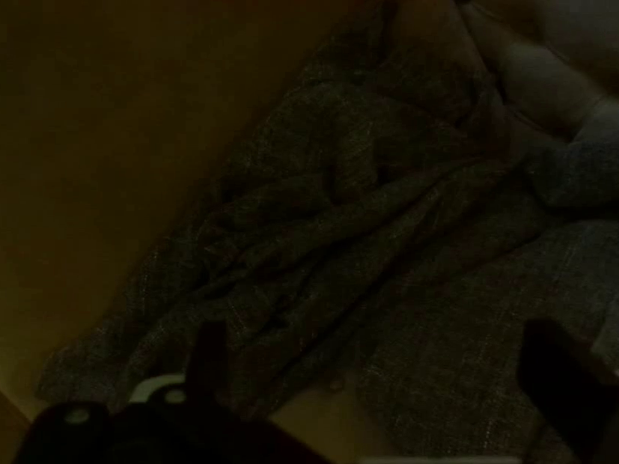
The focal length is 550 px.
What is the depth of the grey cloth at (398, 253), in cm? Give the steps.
True size ≈ 44.5 cm
Edges: (374, 418), (428, 53)
Size in pixels = √((428 - 374)² + (418 - 53)²) = 369 px
Distance from the camera = focal length × true size / size in pixels = 550 × 44.5 / 369 = 66.3 cm
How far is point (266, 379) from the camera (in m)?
0.689
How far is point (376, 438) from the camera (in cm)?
63.2
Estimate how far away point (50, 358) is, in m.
0.717
